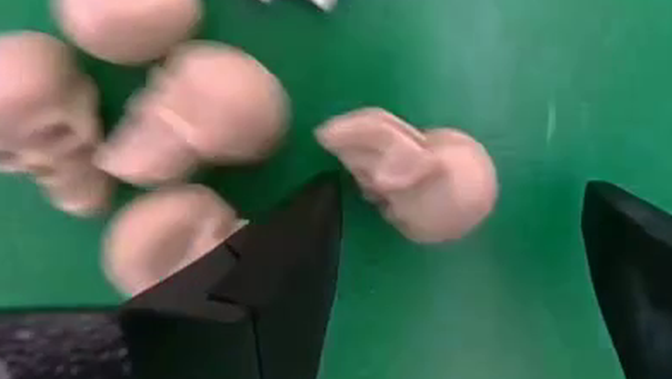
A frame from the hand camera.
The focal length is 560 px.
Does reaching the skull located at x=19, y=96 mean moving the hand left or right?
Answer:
left
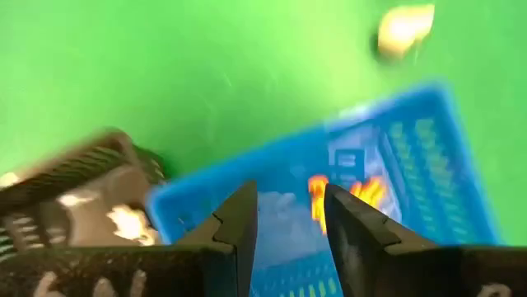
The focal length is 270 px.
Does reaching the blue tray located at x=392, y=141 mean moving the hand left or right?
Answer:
right
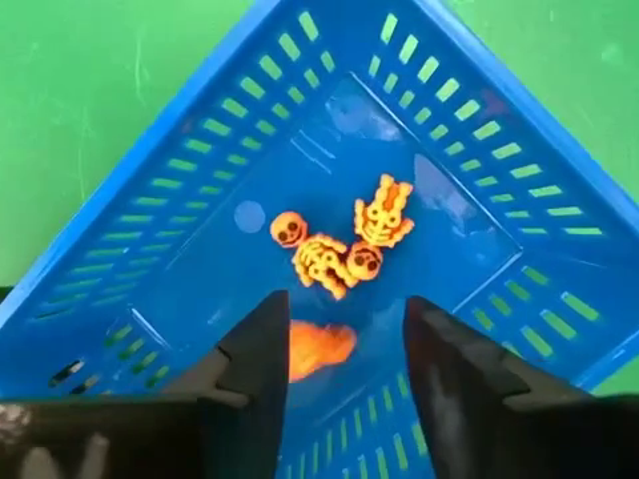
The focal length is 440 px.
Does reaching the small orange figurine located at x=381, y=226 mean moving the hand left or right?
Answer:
right
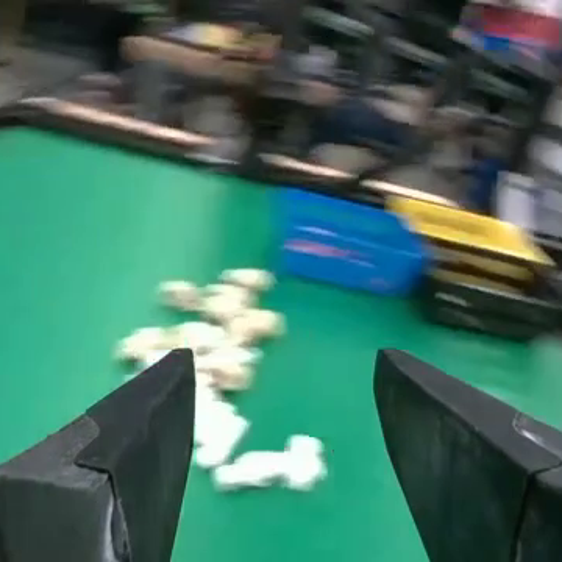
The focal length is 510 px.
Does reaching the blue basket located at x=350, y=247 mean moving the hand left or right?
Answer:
right
